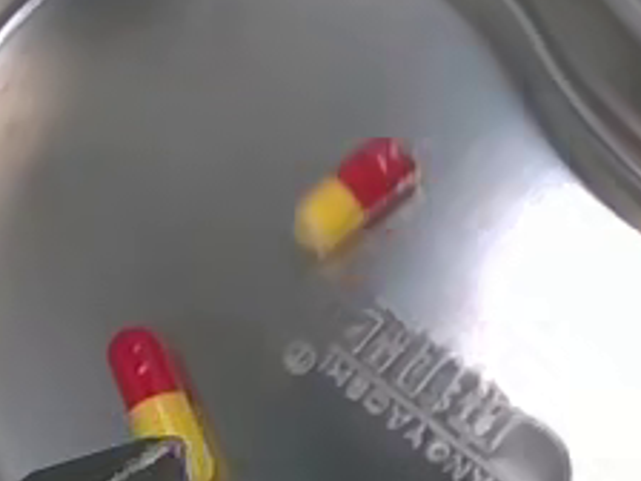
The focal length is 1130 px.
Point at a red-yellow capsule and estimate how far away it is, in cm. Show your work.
Location: (379, 173)
Endpoints: (301, 239), (407, 151)
Size in the image = sqrt((407 - 301)^2 + (239 - 151)^2) = 138 px
Real size: about 1.9 cm
Distance = focal length * real size / size in the image = 1130 * 1.9 / 138 = 15.6 cm
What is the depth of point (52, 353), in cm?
15.1
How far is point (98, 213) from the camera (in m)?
0.155
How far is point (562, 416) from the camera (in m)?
0.147
